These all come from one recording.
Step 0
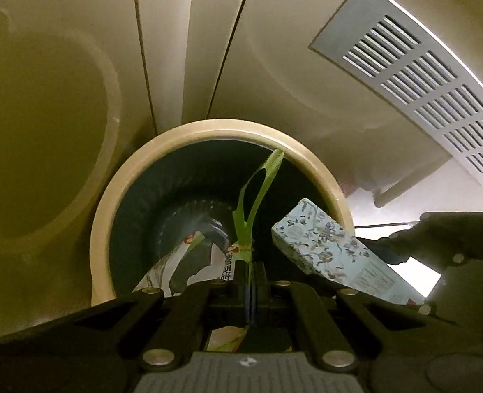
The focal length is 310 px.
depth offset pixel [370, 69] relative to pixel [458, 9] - 83 mm
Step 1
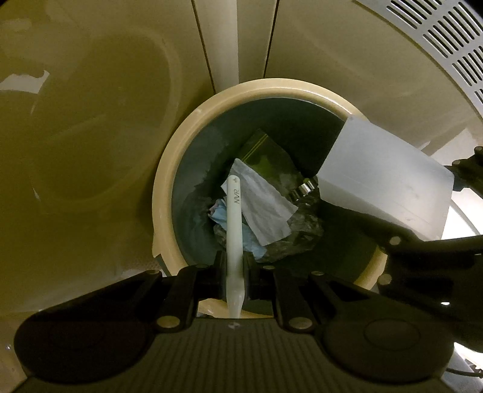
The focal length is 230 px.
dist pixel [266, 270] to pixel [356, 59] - 259 mm
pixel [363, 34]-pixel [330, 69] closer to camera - pixel [363, 34]
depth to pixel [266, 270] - 102 mm
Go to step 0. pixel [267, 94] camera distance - 285 mm
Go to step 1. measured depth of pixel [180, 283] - 85 mm
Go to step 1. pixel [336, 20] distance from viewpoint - 158 mm
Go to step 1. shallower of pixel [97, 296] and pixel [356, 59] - pixel [97, 296]
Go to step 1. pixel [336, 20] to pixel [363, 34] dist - 32 mm
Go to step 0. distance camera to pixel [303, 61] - 222 mm
